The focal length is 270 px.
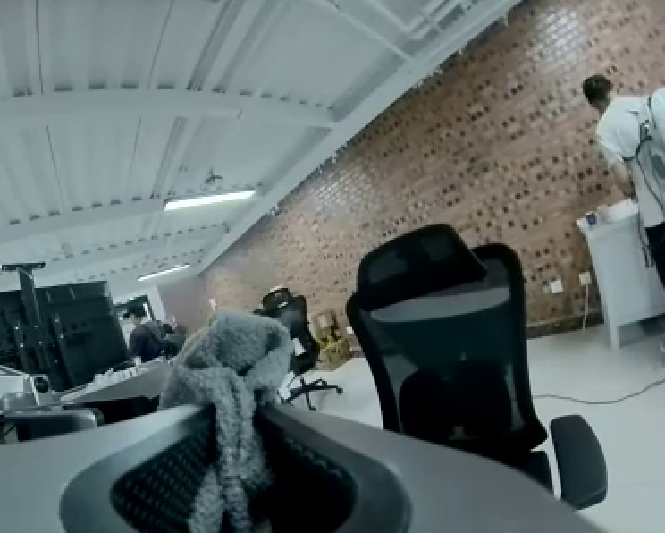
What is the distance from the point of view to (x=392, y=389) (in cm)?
83.1

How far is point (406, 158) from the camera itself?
8.815ft

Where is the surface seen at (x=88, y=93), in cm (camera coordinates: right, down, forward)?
(-153.1, -121.4, 112.9)

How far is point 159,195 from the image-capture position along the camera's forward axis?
9.359 ft

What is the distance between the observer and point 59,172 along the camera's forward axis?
60.29 inches

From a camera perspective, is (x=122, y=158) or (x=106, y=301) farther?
(x=122, y=158)

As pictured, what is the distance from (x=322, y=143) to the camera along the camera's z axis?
3.166m

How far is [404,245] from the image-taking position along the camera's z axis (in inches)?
31.15

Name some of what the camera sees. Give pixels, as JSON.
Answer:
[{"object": "grey cloth", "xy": [211, 392]}]

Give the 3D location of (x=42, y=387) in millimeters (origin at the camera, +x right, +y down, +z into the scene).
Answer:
(-290, 134, 160)

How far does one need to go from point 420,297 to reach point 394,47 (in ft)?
6.994

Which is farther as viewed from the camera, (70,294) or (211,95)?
(211,95)

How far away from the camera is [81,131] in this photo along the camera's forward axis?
4.445ft

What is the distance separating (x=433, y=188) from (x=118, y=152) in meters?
2.970

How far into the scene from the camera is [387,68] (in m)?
2.503

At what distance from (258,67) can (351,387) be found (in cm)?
314.3

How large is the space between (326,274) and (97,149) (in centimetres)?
298.0

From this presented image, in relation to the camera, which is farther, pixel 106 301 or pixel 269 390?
pixel 106 301
